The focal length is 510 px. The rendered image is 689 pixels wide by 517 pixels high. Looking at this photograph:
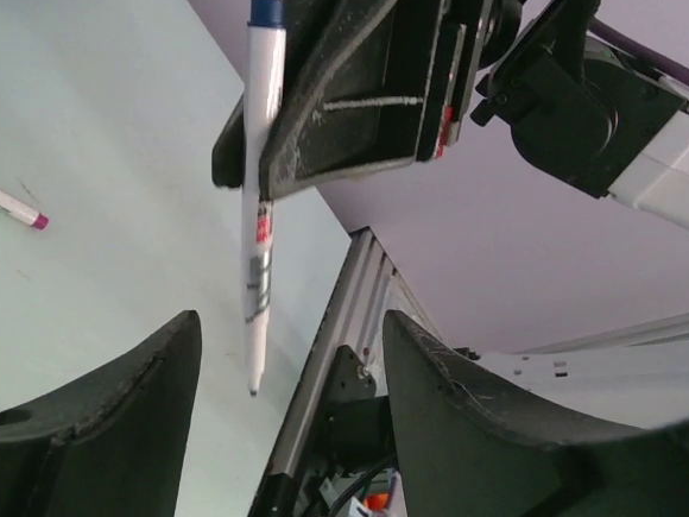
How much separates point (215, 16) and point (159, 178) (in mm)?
272

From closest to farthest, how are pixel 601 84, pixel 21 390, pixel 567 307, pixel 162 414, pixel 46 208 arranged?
pixel 162 414 → pixel 601 84 → pixel 21 390 → pixel 46 208 → pixel 567 307

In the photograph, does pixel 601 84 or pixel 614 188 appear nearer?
pixel 601 84

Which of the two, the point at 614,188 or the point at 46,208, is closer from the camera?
the point at 614,188

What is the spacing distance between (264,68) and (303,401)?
37.7cm

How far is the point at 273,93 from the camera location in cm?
13.9

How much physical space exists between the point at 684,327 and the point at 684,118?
541mm

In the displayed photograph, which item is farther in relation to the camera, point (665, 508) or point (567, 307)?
point (567, 307)

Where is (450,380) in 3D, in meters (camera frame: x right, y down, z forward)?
(0.019, 0.022, 0.093)

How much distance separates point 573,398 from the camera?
364 millimetres

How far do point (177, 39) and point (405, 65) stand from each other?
0.391 m

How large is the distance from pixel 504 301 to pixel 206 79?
0.501 m

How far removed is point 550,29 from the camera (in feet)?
0.762

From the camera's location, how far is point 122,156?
0.379 meters

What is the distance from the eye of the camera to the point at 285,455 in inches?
16.72

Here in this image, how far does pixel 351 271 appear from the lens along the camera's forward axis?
634 millimetres

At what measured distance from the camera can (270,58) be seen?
0.134 metres

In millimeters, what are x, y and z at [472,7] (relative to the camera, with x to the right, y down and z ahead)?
(44, -87, 181)

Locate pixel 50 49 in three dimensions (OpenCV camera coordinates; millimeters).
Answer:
(-215, -153, 354)

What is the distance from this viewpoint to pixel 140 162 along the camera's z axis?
394 millimetres

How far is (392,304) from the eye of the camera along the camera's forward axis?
68.8 centimetres

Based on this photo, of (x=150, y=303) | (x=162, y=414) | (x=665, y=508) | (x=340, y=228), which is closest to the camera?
(x=665, y=508)

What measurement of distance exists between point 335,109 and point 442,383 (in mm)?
100
